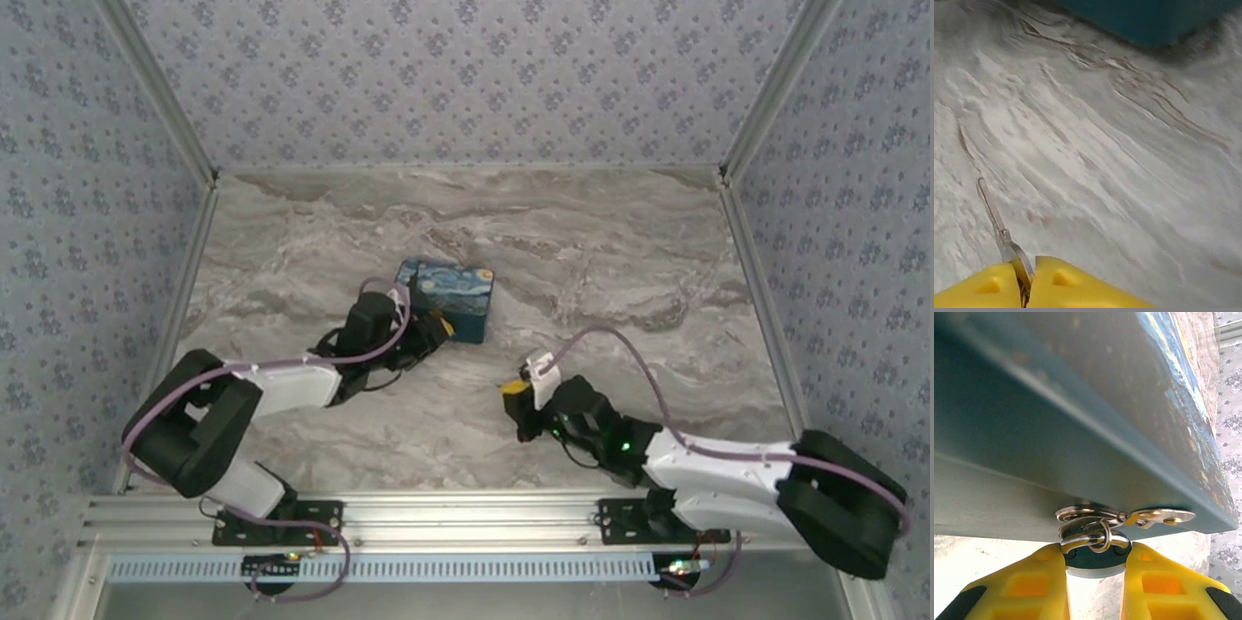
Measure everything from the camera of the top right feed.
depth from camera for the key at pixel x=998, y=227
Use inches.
about 7.4 inches
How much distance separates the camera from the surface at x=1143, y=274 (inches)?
about 6.7 inches
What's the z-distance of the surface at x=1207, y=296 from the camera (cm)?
about 16.4 centimeters
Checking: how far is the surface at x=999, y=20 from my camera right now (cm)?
about 25.7 centimeters
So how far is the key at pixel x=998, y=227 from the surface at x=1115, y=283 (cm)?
about 5.5 centimeters
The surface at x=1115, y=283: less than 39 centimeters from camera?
yes
